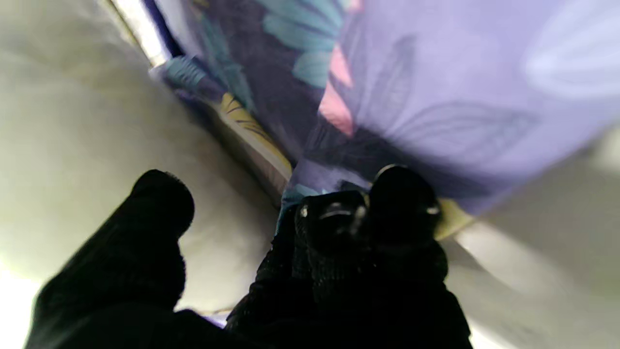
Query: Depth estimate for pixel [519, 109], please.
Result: Around 59 mm.
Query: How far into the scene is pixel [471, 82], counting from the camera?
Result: The depth is 63 mm.
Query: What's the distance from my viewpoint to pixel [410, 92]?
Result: The camera is 74 mm from pixel [410, 92].
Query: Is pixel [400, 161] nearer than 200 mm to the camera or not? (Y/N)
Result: Y
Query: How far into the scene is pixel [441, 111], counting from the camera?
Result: Approximately 70 mm.
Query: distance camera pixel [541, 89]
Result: Depth: 58 mm.
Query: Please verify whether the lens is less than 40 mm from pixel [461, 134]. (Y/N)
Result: N
